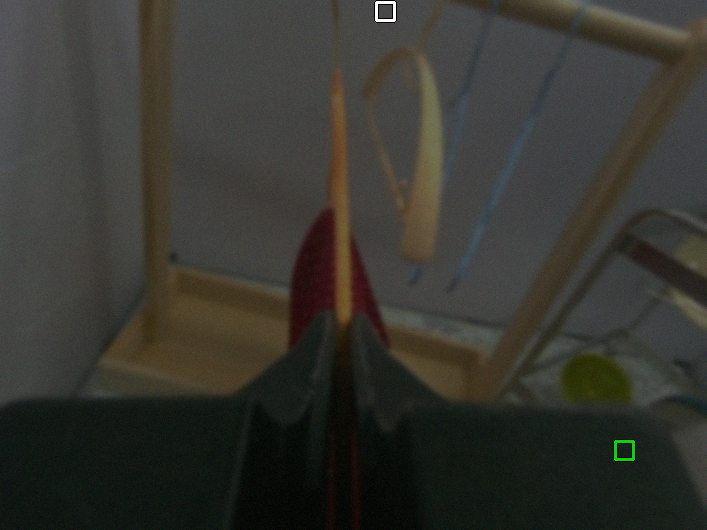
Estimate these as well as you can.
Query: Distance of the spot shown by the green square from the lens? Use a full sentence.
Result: Relative to the camera, the spot shown by the green square sits at a depth of 3.1 centimeters.
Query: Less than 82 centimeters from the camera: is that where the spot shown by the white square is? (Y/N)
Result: Y
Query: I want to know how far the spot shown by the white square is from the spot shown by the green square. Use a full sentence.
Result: In the real scene, the spot shown by the white square and the spot shown by the green square are separated by 72.1 centimeters, point to point.
